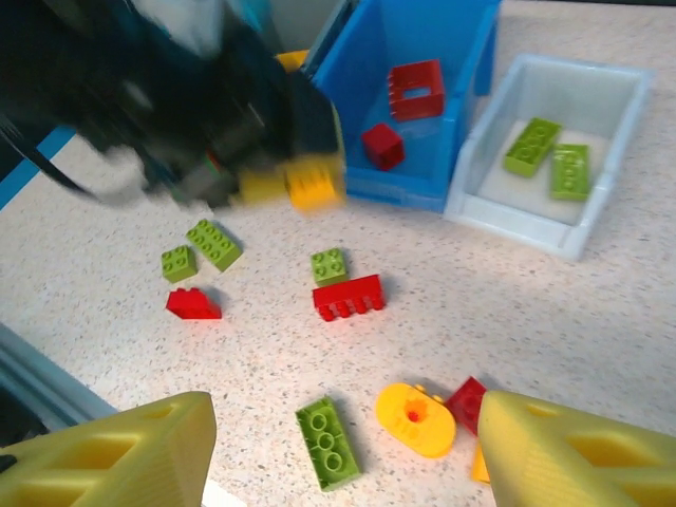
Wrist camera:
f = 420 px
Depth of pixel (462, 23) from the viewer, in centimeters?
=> Approx. 46.2 centimeters
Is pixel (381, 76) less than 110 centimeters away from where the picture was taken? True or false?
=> True
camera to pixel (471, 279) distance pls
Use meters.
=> Approx. 0.388 meters
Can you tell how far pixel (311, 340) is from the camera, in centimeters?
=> Approx. 39.5 centimeters
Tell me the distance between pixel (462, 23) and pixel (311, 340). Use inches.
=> Approx. 15.2 inches
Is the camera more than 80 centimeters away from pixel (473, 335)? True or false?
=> False
